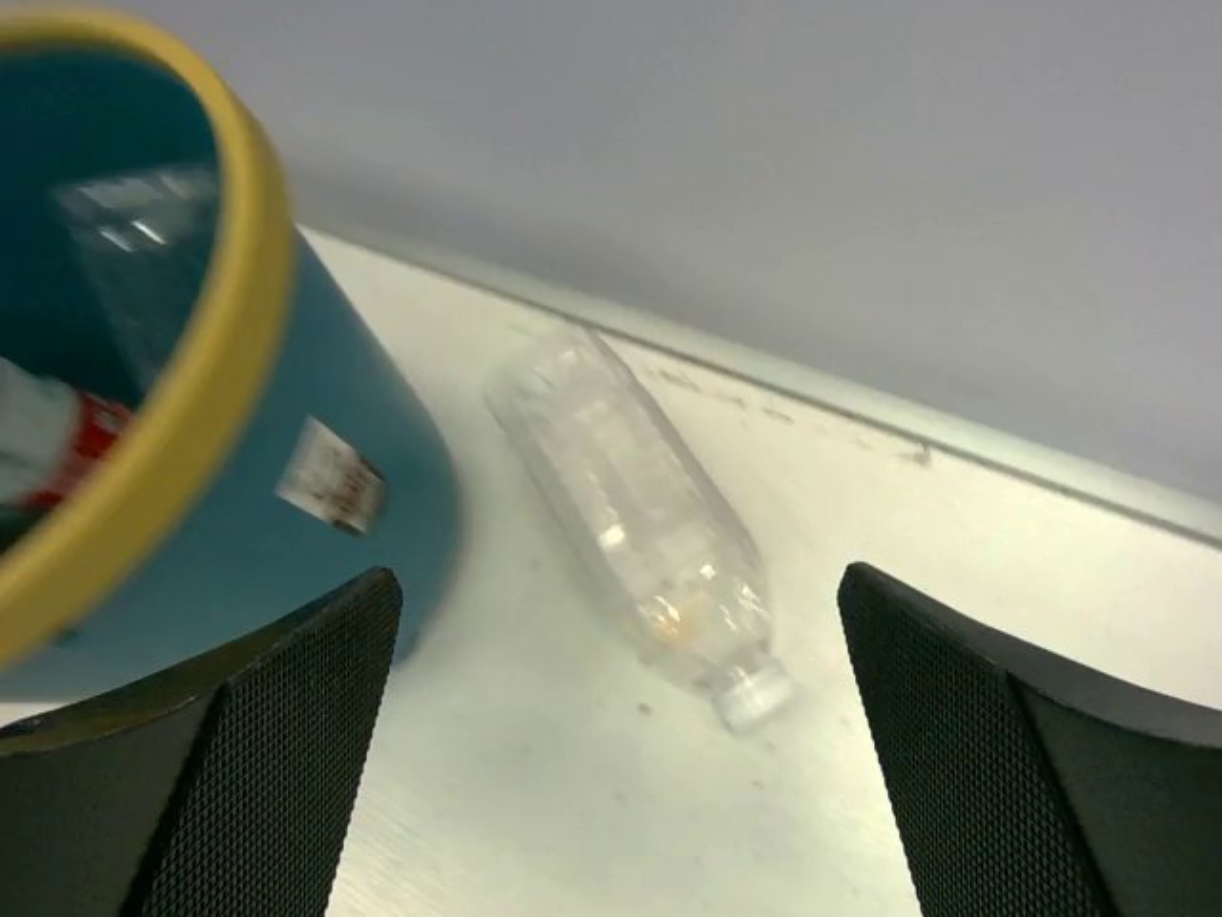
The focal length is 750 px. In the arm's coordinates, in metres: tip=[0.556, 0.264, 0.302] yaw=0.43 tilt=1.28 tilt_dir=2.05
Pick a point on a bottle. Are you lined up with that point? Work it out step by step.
Bottle: pixel (652, 526)
Spot straight below the gripper: (697, 706)
Offset right in the picture ≈ -0.016 m
Offset up in the picture ≈ 0.079 m
Picture right, in the arm's axes = (cos(yaw), sin(yaw)) = (cos(0.43), sin(0.43)) = (0.909, 0.417)
Picture up, in the arm's axes = (-sin(yaw), cos(yaw)) = (-0.417, 0.909)
Move = offset right × picture right + offset up × picture up = -0.016 × (0.909, 0.417) + 0.079 × (-0.417, 0.909) = (-0.047, 0.065) m
Goal = tip + move = (0.556, 0.264) + (-0.047, 0.065) = (0.509, 0.329) m
Distance to move = √((-0.047)² + 0.065²) = 0.080 m
Lined up (within 0.02 m)? 0.080 ≥ 0.02, so no
